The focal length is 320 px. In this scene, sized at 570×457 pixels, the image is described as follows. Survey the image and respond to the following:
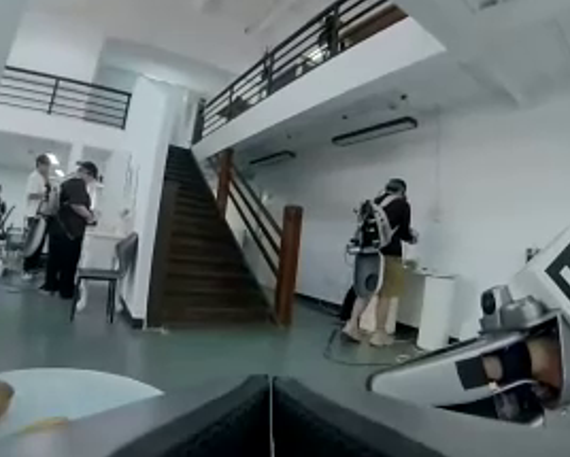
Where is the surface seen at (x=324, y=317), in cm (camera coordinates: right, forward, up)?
(48.3, 384.6, -109.4)

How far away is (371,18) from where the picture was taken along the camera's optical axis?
292.8 centimetres

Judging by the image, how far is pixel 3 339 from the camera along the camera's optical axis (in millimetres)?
1713

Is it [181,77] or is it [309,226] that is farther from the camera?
[181,77]

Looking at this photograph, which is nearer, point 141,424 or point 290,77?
point 141,424

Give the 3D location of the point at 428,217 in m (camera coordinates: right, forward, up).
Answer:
(1.523, 3.263, 0.109)

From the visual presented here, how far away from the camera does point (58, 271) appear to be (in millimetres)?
3031

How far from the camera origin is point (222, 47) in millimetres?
5657

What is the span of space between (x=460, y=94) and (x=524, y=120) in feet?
2.252

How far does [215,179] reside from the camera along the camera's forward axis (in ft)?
17.297

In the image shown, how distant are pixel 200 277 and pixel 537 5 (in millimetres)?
3704

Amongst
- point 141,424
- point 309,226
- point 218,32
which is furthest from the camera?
point 218,32

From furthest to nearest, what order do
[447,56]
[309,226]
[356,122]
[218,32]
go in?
[218,32] → [309,226] → [356,122] → [447,56]

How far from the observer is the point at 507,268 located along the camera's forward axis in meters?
2.594

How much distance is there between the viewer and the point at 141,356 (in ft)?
6.661

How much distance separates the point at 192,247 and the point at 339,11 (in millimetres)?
3262

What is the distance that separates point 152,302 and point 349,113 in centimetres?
300.0

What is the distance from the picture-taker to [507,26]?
170.0 cm

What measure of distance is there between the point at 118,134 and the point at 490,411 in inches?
245.80

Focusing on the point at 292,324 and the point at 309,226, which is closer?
the point at 292,324

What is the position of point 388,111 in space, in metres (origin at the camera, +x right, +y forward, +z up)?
(1.200, 3.515, 1.351)

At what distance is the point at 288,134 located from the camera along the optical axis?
4.504 meters

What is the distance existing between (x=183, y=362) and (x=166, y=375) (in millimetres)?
229
